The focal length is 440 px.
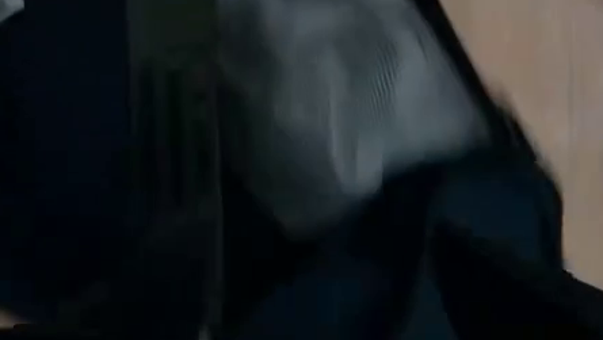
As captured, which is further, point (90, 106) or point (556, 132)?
point (556, 132)

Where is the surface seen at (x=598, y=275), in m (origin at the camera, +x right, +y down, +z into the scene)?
(0.247, 0.088, 0.380)

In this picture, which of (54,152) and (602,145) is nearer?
(54,152)

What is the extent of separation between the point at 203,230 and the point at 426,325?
0.192 metres

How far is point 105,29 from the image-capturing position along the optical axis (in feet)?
0.997

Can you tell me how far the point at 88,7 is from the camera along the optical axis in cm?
30.5

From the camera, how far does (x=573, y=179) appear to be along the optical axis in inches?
15.69

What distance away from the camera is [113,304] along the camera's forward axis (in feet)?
0.205

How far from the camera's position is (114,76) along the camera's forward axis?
295 mm

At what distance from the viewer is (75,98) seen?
28.4cm

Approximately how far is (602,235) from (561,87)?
138 mm

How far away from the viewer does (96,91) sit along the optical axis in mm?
289

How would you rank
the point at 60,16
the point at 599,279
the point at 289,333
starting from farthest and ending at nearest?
the point at 599,279 > the point at 60,16 > the point at 289,333

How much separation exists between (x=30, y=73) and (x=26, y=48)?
0.065 feet

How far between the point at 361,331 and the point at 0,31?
30.1 cm

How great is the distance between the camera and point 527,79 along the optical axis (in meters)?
0.414

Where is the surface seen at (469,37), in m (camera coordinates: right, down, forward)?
(0.154, -0.123, 0.409)

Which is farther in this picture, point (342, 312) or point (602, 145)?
point (602, 145)

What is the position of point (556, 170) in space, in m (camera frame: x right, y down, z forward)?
(0.222, 0.000, 0.395)

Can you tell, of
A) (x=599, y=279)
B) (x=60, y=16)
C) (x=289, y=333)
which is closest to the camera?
(x=289, y=333)

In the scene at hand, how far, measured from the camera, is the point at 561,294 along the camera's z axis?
6.8 cm

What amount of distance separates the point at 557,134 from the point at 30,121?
427 millimetres

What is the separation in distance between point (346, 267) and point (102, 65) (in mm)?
212
